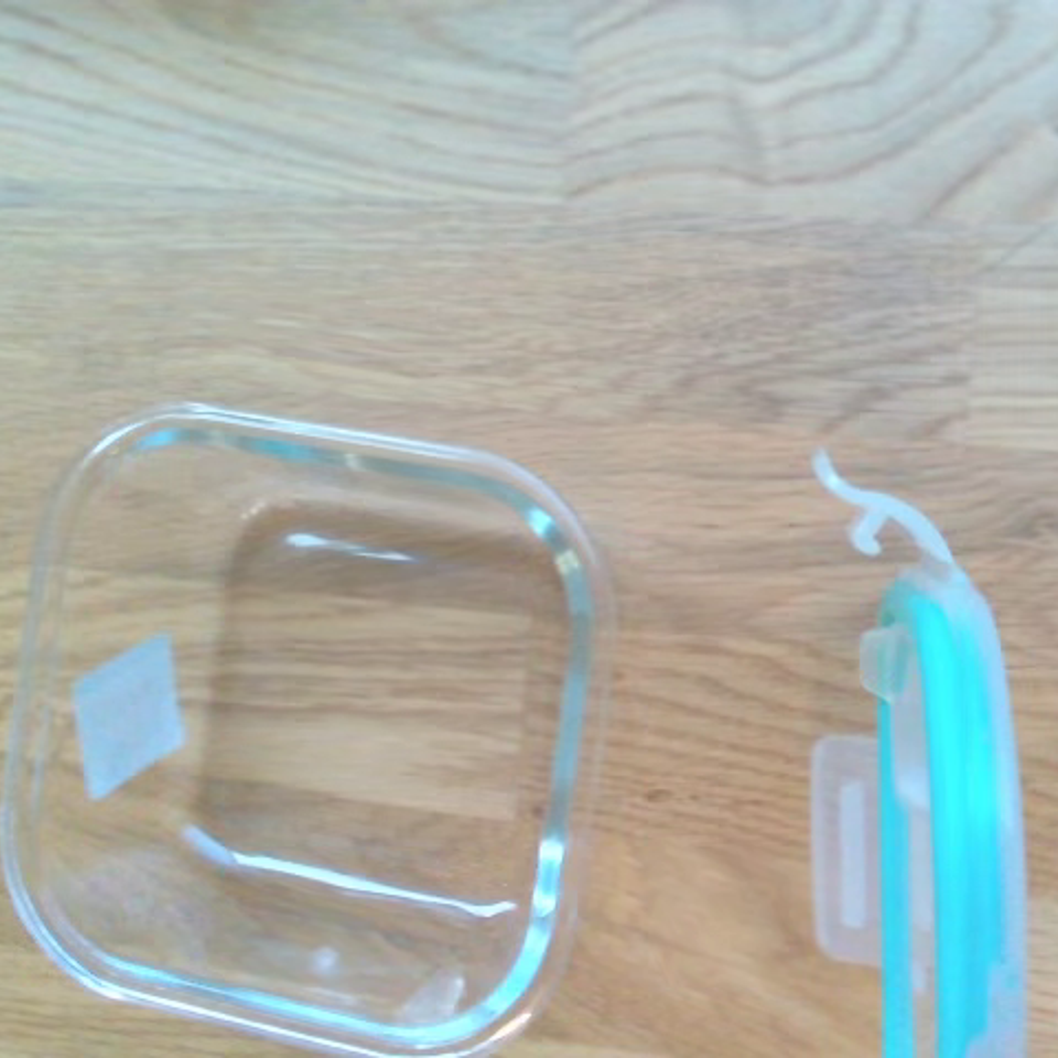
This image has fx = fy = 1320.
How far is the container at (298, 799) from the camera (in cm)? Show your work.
True size ≈ 15.5 cm
Opposite edges: (18, 692), (594, 776)
Apparent size = sqrt((594 - 18)^2 + (776 - 692)^2) = 582 px
Depth = focal length * true size / apparent size = 1320 * 15.5 / 582 = 35.2 cm
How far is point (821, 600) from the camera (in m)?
0.311
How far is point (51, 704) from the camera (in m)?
0.350
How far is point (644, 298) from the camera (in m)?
0.319
